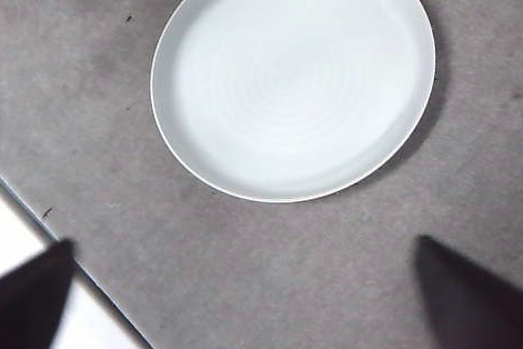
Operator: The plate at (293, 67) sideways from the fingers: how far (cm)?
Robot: right 3.3
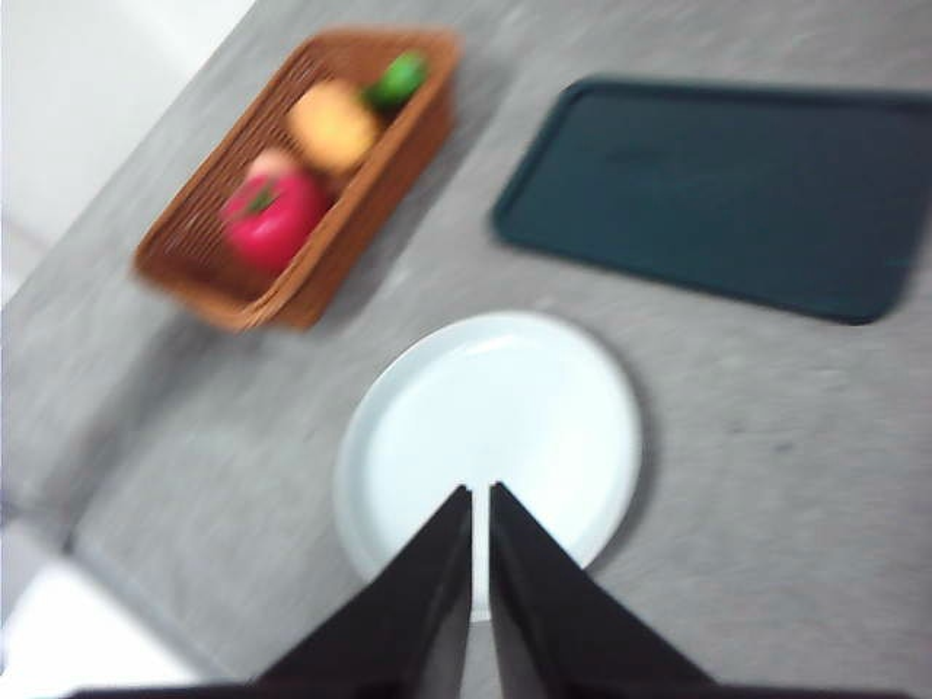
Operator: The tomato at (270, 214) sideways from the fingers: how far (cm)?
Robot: left 15.2
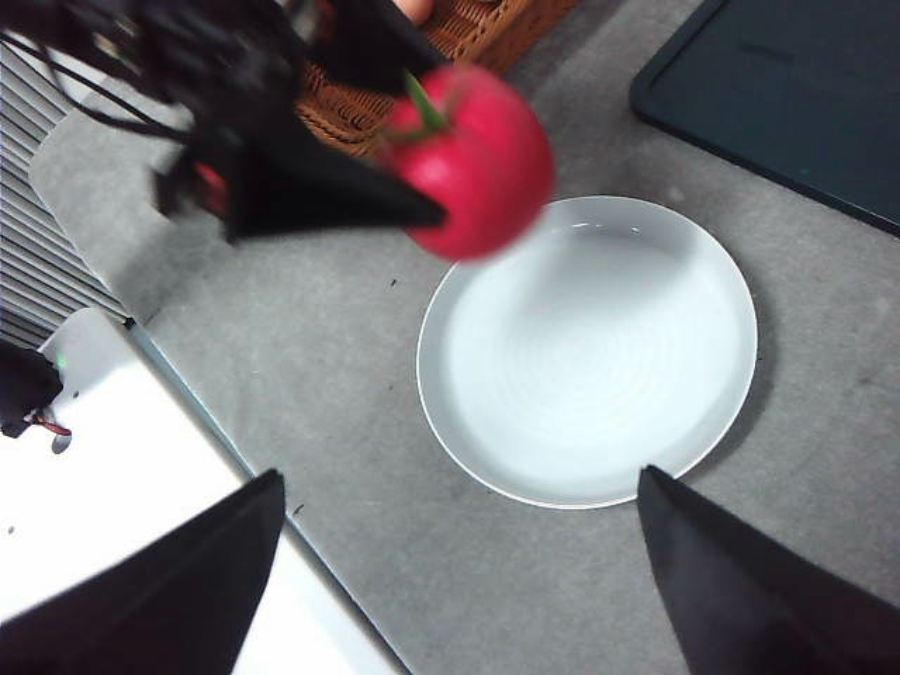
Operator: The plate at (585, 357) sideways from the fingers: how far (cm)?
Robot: right 7.0
